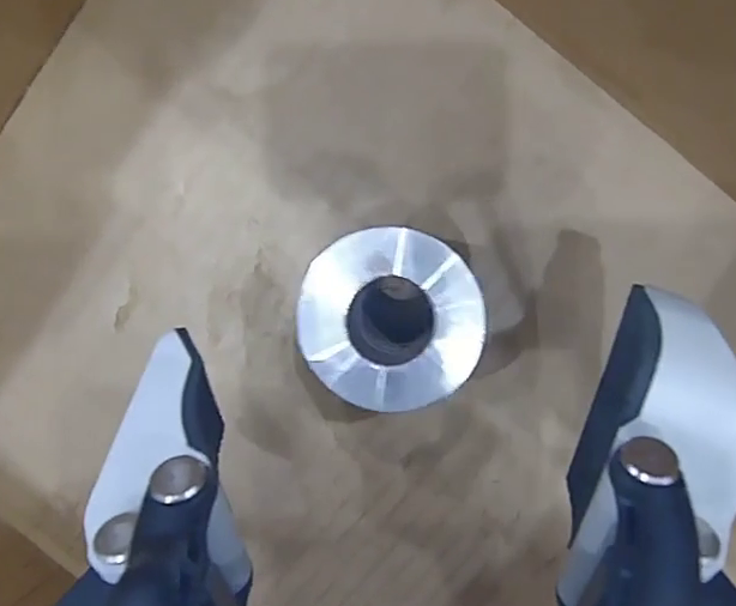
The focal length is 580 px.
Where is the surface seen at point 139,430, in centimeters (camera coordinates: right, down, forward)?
(-3.7, 2.1, 9.9)

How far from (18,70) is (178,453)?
0.132m

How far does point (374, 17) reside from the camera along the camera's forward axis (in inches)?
6.18

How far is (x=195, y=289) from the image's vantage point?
0.175m

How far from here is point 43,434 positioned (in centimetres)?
18.9

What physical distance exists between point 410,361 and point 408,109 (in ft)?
0.249

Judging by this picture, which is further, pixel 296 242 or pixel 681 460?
pixel 296 242

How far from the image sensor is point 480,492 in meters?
0.171

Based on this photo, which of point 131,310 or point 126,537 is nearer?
point 126,537

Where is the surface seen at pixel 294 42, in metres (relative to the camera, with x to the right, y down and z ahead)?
(-0.021, -0.071, 0.161)

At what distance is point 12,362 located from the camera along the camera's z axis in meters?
0.187

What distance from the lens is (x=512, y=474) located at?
6.65 inches

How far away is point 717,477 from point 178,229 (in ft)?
0.487

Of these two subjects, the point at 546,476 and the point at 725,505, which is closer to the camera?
the point at 725,505

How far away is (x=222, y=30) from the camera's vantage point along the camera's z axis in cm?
16.4

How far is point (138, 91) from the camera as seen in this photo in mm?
170

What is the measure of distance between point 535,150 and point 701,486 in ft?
0.334
